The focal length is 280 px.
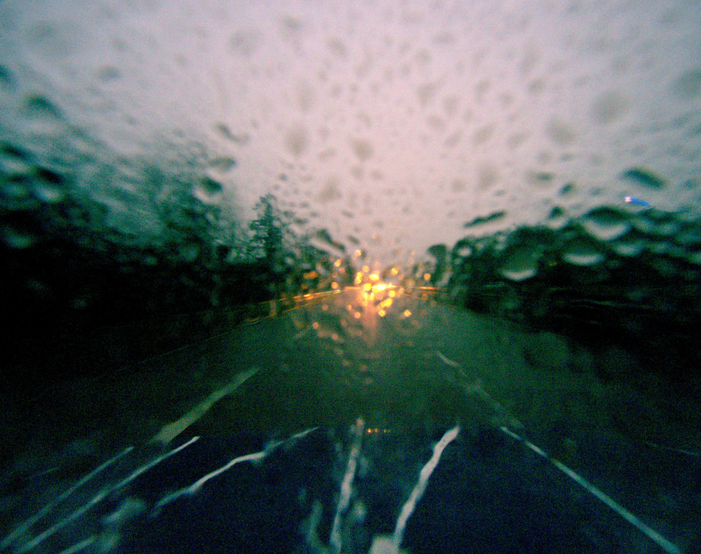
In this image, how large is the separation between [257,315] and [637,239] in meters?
69.7

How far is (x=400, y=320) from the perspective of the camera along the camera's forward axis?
1252 cm

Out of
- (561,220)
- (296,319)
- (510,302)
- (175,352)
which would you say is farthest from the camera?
(561,220)

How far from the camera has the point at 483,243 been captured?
65859 mm

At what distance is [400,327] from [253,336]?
5.50m

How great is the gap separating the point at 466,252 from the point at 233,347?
67.4 metres

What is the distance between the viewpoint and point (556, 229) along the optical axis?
5739 centimetres

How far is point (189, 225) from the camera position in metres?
20.9

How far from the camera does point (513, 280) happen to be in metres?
55.6

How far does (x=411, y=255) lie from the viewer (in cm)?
358

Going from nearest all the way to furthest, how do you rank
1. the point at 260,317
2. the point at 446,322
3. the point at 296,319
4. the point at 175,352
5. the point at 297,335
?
the point at 175,352 < the point at 297,335 < the point at 446,322 < the point at 296,319 < the point at 260,317

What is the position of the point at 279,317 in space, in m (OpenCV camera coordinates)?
(-4.35, 2.48, 17.05)

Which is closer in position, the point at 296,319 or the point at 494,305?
the point at 494,305

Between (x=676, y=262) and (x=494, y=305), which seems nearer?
(x=494, y=305)

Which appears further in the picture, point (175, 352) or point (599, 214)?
point (599, 214)

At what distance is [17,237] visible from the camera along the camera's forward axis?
14.4 metres

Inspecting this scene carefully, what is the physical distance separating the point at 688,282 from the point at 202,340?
232 feet

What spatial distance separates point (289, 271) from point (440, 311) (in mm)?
41537

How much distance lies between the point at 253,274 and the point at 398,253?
44658mm

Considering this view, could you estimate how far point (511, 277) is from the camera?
5825 centimetres

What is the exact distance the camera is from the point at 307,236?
67.0m

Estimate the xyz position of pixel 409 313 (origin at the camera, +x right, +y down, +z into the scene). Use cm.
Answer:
(320, 203, 1500)

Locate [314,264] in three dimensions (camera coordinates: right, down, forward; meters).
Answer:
(-8.86, -3.01, 68.18)
